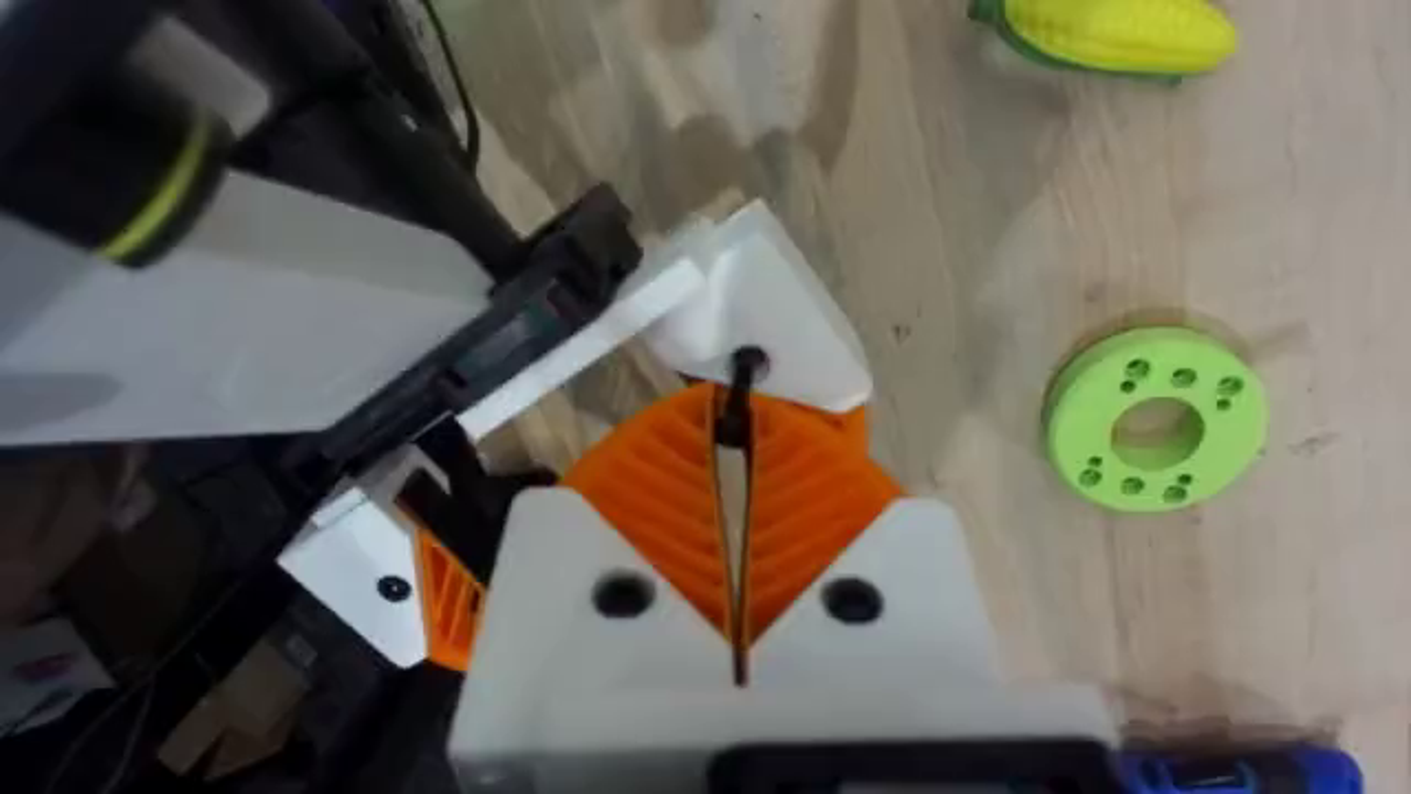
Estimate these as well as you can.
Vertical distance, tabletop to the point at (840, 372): 16.9cm
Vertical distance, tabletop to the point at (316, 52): 17.6cm
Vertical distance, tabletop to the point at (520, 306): 19.3cm
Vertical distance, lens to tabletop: 35.3cm
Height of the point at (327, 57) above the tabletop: 17.4cm
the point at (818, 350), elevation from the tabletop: 17.0cm
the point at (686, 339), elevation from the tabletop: 17.5cm
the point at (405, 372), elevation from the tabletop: 19.8cm
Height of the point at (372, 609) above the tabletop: 19.0cm
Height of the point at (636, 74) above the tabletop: 0.0cm
